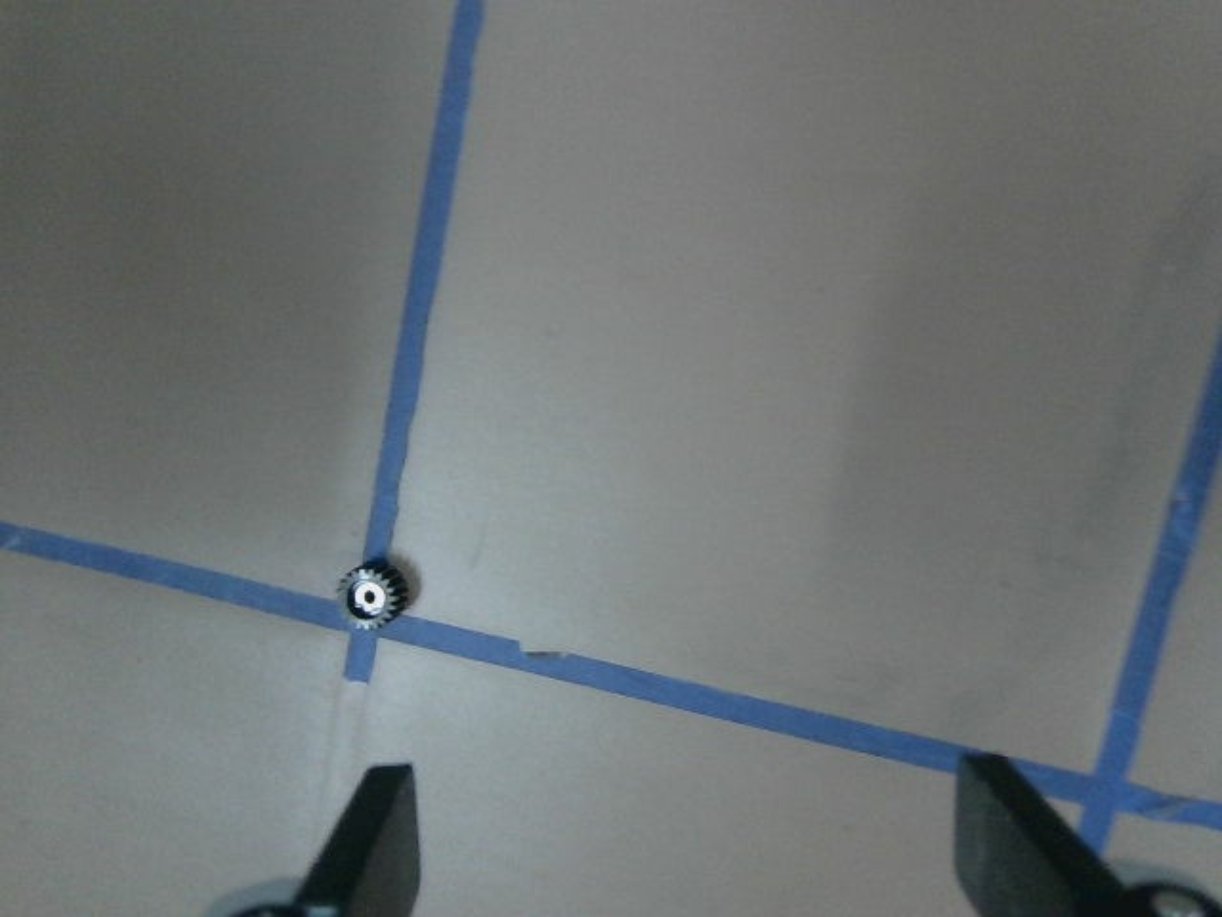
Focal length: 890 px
the small toothed bearing gear at x=371, y=587 measured width	22 mm
